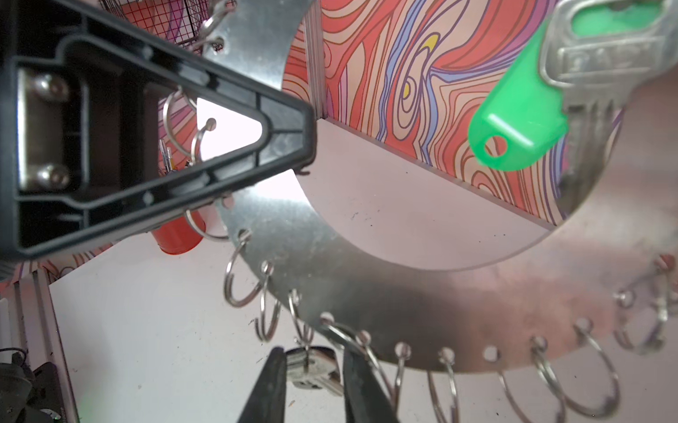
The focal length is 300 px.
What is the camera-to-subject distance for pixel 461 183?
2.185 feet

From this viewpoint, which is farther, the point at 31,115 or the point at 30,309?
the point at 30,309

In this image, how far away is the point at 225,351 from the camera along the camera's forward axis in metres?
0.430

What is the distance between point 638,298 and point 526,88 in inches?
2.19

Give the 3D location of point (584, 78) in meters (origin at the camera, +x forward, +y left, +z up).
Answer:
(0.076, -0.059, 0.030)

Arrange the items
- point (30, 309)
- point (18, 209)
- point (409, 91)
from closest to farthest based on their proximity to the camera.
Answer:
1. point (18, 209)
2. point (30, 309)
3. point (409, 91)

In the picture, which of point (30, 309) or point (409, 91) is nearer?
point (30, 309)

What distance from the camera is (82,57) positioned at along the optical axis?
0.229 ft

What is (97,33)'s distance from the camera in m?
0.070

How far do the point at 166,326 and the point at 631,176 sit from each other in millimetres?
537

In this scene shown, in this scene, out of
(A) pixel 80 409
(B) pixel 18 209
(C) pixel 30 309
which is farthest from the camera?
(C) pixel 30 309

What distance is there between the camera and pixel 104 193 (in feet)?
0.261

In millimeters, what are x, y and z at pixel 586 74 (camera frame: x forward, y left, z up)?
(76, -59, 31)

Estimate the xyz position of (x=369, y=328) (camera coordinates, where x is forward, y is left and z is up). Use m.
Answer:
(0.089, -0.008, -0.031)

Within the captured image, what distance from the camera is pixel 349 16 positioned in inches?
26.24

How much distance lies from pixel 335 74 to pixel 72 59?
2.568ft

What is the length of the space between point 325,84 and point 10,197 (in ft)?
2.732

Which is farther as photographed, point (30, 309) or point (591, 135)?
point (30, 309)

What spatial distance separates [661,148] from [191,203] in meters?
0.118

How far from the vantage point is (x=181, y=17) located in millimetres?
502

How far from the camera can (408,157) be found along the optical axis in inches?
28.91

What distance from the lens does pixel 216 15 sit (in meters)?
0.083
